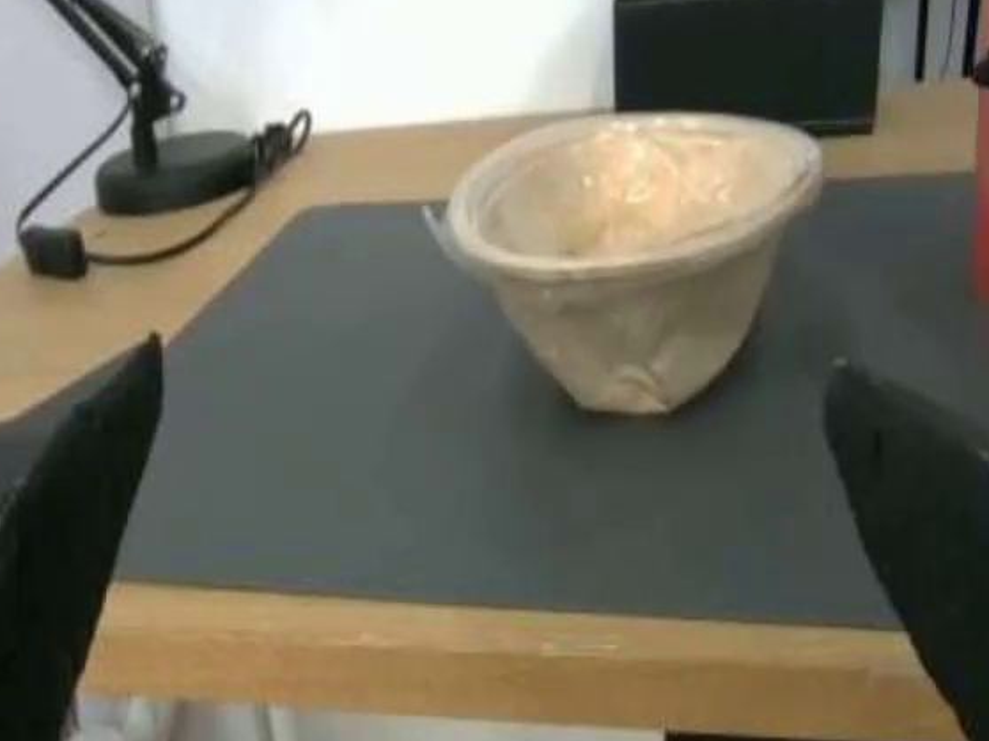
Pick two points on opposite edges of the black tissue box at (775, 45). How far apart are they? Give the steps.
Physical size ≈ 19.5 cm
Opposite edges: (614, 45), (879, 45)
Apparent size = 879 - 614 = 265 px
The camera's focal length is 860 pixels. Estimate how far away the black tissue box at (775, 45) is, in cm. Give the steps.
Depth = focal length · physical size / apparent size = 860 · 19.5 / 265 = 63.3 cm
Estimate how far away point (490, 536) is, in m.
0.324
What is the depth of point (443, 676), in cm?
29.0
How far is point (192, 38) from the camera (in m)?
0.897
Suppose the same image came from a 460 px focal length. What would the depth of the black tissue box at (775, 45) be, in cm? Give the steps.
Depth = focal length · physical size / apparent size = 460 · 19.5 / 265 = 33.8 cm
